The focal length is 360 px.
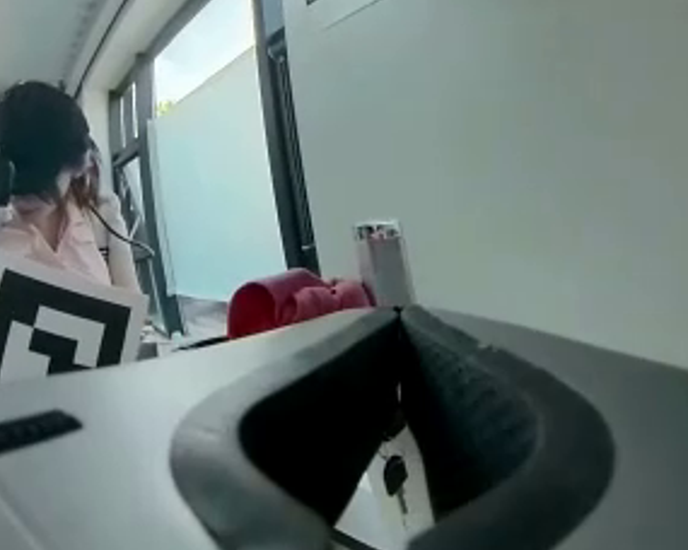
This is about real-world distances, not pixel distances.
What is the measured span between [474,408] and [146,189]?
297.2 centimetres

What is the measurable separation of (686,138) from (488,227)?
110 mm

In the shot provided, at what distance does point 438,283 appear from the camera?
225mm

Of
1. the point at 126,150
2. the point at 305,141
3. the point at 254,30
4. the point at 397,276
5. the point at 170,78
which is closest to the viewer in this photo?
the point at 397,276

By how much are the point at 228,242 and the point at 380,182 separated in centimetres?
179.2

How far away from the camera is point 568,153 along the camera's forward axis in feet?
0.488

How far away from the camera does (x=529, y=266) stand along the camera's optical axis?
182mm

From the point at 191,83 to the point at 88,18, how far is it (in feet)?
4.286

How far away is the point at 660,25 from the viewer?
0.097 meters

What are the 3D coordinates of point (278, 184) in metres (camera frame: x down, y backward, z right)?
(-0.331, -1.362, -0.253)

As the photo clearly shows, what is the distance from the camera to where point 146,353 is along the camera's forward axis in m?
0.162

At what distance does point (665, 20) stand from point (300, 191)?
1.303m

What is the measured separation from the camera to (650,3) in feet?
0.313

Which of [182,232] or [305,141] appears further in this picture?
[182,232]

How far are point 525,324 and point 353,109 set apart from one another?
174 millimetres

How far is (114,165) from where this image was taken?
10.005 feet

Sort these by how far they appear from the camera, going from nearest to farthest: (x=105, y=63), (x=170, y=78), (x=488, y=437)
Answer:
(x=488, y=437) < (x=170, y=78) < (x=105, y=63)

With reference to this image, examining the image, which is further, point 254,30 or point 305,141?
point 254,30

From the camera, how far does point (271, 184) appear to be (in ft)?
4.947

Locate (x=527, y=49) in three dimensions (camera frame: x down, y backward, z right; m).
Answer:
(-0.108, -0.142, 0.093)

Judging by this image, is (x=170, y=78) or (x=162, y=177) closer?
(x=170, y=78)

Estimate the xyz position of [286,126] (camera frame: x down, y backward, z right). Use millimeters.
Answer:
(-544, -1297, -232)

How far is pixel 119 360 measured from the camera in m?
0.137
